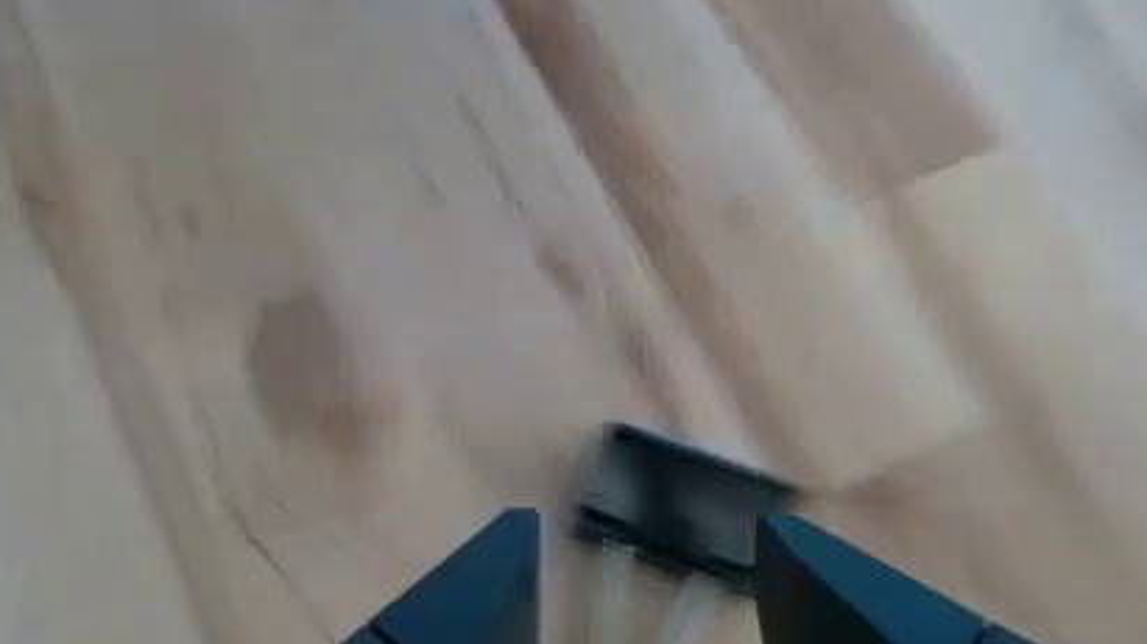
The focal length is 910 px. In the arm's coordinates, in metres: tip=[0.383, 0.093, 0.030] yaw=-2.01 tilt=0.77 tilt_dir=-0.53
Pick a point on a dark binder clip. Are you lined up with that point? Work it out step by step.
Dark binder clip: at (682, 494)
Spot straight below the gripper: (619, 607)
Offset right in the picture ≈ 0.011 m
Offset up in the picture ≈ 0.019 m
Picture right, in the arm's axes = (cos(yaw), sin(yaw)) = (cos(-2.01), sin(-2.01)) = (-0.425, -0.905)
Picture up, in the arm's axes = (-sin(yaw), cos(yaw)) = (0.905, -0.425)
Move = offset right · picture right + offset up · picture up = 0.011 · (-0.425, -0.905) + 0.019 · (0.905, -0.425) = (0.013, -0.018) m
Target = tip + move = (0.383, 0.093) + (0.013, -0.018) = (0.396, 0.075) m
Length of the move = √(0.013² + (-0.018)²) = 0.022 m
Lined up (within 0.02 m)? 0.022 ≥ 0.02, so no
